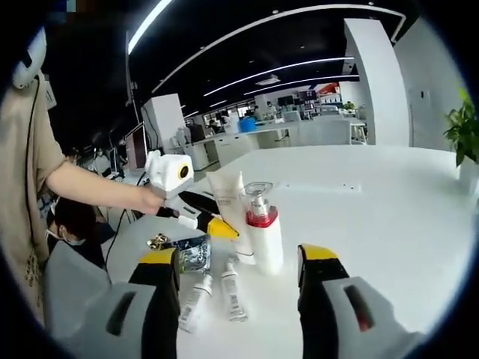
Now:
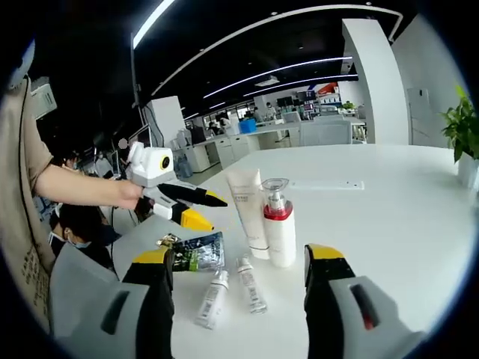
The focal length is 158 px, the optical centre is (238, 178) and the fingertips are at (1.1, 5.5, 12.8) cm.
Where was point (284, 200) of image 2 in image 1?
[268, 206]
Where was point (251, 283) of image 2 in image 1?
[233, 290]
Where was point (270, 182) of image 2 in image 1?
[253, 186]
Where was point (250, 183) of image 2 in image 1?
[232, 187]
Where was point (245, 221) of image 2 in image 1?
[229, 225]
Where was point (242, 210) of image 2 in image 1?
[225, 214]
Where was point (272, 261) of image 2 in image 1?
[257, 267]
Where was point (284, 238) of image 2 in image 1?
[268, 245]
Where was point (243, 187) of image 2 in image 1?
[225, 190]
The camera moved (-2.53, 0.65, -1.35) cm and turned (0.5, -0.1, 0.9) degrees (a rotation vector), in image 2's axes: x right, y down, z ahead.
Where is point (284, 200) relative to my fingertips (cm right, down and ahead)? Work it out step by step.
In image 1: (268, 206)
Lens distortion: too large to triangulate
Depth by eye ~ 21.3 cm
Right of the camera ~ 6.5 cm
Down from the camera ~ 3.1 cm
Offset = (right, down, depth) - fingertips = (6.5, 3.1, 21.3) - (1.1, 5.5, 12.8) = (5.4, -2.4, 8.5) cm
Between the fingers? no
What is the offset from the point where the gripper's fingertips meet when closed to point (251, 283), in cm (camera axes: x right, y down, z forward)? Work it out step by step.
In image 1: (233, 290)
Lens distortion: too large to triangulate
Depth by eye ~ 20.7 cm
Right of the camera ~ 2.1 cm
Down from the camera ~ 16.5 cm
Offset = (right, down, depth) - fingertips = (2.1, 16.5, 20.7) - (1.1, 5.5, 12.8) = (1.0, 11.0, 7.9) cm
Between the fingers? no
